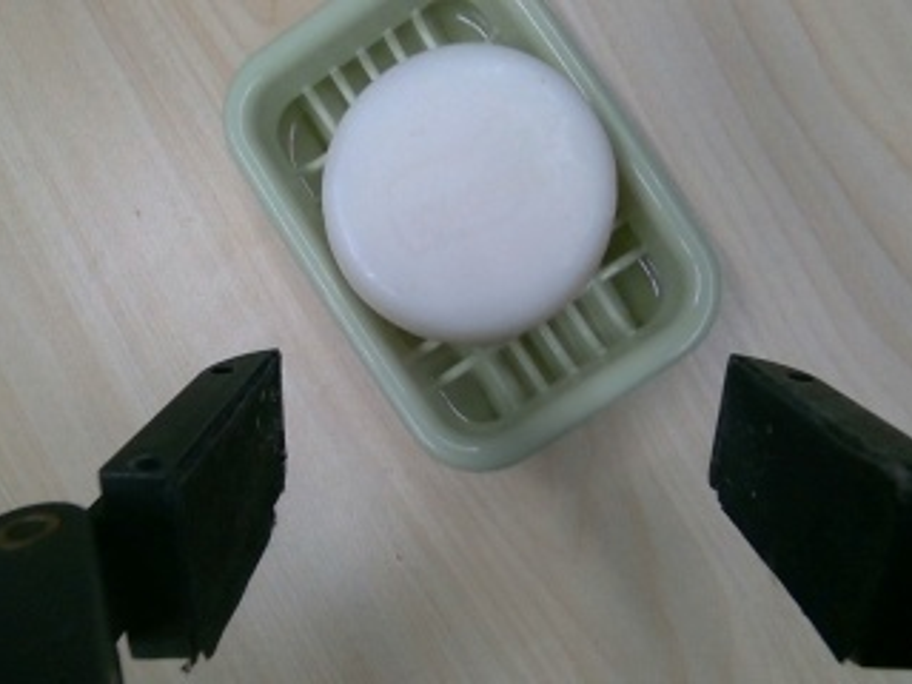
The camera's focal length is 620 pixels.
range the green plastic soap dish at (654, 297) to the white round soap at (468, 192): 6.6 centimeters
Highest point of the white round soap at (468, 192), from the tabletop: 5.2 centimeters
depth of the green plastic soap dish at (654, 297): 16.6 centimeters
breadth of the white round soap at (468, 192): 6.2 centimeters
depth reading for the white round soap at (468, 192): 13.0 centimeters
